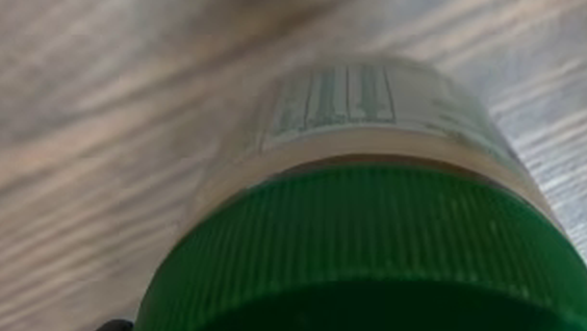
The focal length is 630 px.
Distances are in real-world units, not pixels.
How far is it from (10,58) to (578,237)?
21.3 cm

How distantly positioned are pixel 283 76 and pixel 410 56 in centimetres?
4.4

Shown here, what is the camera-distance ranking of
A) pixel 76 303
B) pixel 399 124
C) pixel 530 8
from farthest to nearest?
pixel 76 303
pixel 530 8
pixel 399 124

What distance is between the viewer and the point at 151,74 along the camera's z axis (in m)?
0.214

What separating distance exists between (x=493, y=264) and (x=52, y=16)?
182 millimetres

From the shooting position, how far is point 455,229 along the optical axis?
7.0 cm

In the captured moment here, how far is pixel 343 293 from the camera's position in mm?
63

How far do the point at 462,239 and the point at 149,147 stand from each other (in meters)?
0.169

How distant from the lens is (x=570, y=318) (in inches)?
2.40

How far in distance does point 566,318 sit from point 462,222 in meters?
0.016

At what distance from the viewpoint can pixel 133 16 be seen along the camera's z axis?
0.207 metres

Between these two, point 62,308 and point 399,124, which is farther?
point 62,308

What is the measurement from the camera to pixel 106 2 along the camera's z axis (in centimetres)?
20.6

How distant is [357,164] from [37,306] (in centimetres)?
20.1

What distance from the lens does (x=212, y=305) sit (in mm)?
65

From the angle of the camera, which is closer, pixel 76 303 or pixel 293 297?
pixel 293 297

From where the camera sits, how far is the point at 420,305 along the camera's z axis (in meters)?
0.062

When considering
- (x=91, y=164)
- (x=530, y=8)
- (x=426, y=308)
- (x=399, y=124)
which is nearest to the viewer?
(x=426, y=308)

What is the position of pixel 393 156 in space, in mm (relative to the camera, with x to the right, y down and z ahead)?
(14, -1, 84)

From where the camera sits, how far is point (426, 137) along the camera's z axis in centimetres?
9.4

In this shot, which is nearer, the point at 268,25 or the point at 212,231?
the point at 212,231

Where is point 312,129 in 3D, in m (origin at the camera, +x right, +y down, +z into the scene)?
(0.003, -0.005, 0.093)

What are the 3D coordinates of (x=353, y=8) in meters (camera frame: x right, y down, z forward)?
(0.020, -0.052, 0.205)
